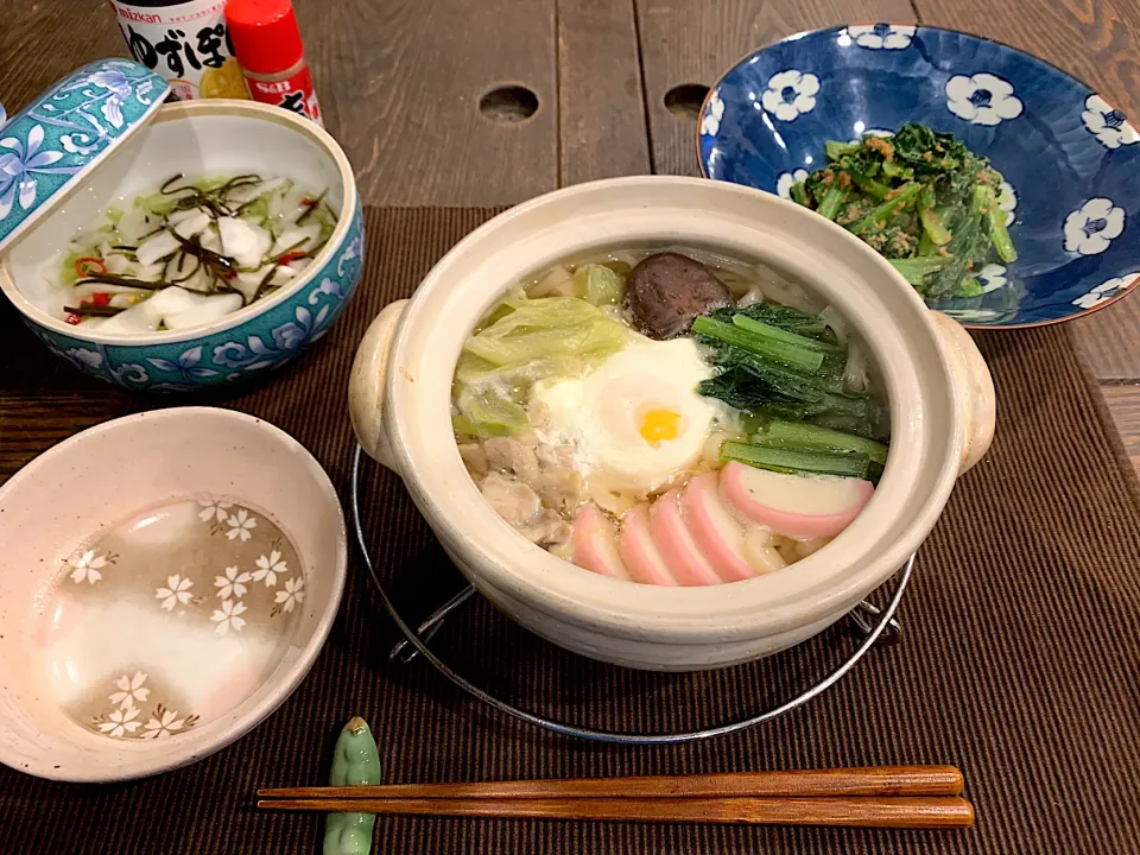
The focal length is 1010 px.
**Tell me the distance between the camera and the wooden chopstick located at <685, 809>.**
0.345 meters

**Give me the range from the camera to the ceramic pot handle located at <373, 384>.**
0.327 meters

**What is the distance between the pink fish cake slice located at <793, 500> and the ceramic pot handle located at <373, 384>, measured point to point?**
0.144 meters

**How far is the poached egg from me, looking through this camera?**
0.355 meters

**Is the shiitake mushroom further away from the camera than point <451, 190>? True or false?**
False

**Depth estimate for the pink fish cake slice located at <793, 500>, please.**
0.333 meters

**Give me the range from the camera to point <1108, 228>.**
0.494 meters

